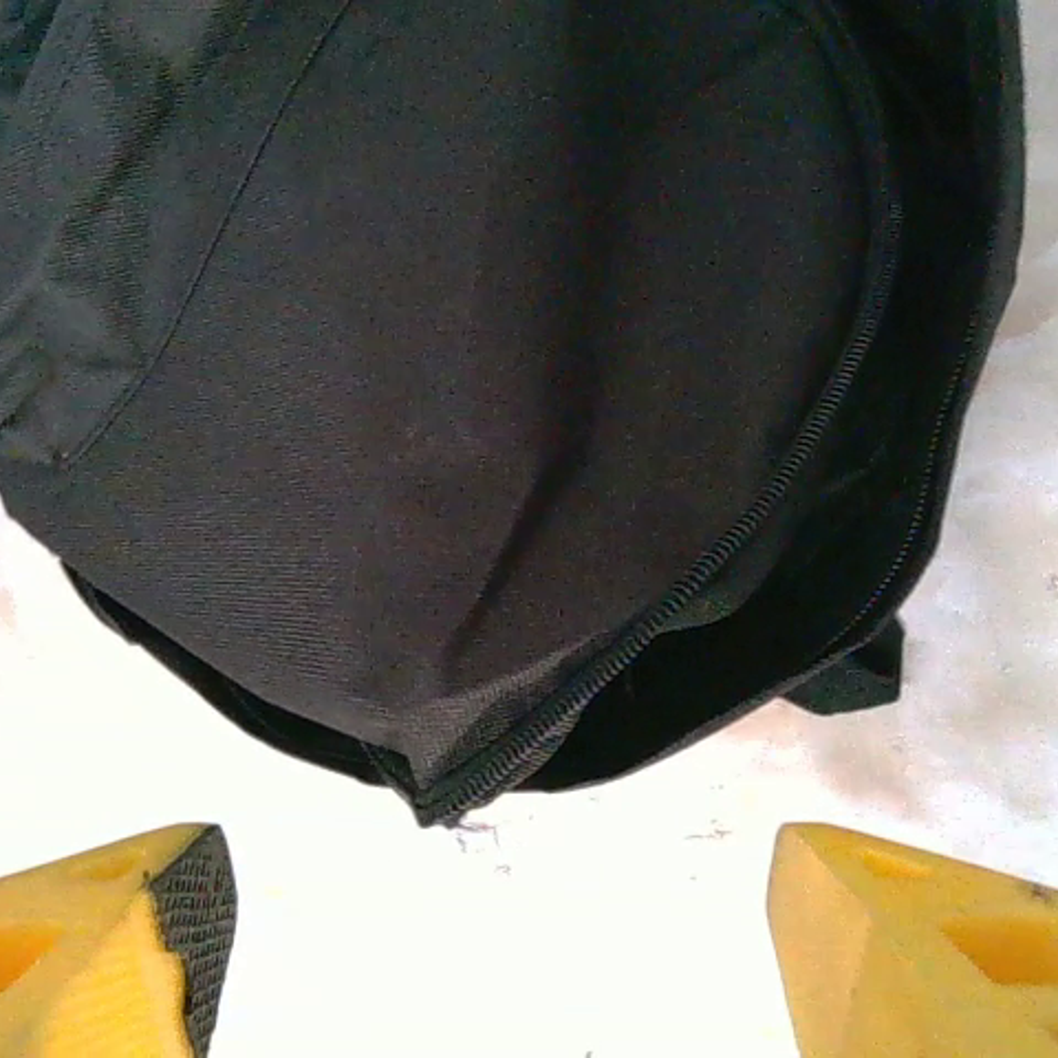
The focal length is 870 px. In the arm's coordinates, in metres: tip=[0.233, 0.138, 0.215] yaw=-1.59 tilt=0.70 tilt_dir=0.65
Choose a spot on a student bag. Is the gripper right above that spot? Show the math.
Student bag: at (450, 373)
Spot straight below the gripper: (714, 740)
Offset right in the image ≈ -0.048 m
Offset up in the image ≈ 0.078 m
Image right, in the arm's axes = (cos(yaw), sin(yaw)) = (cos(-1.59), sin(-1.59)) = (-0.019, -1.000)
Image up, in the arm's axes = (-sin(yaw), cos(yaw)) = (1.000, -0.019)
Move = offset right * image right + offset up * image up = -0.048 * (-0.019, -1.000) + 0.078 * (1.000, -0.019) = (0.079, 0.047) m
New position = tip + move = (0.233, 0.138) + (0.079, 0.047) = (0.312, 0.185) m
Distance to move = sqrt(0.079^2 + 0.047^2) = 0.092 m
Lined up (within 0.02 m)? 0.092 >= 0.02, so no
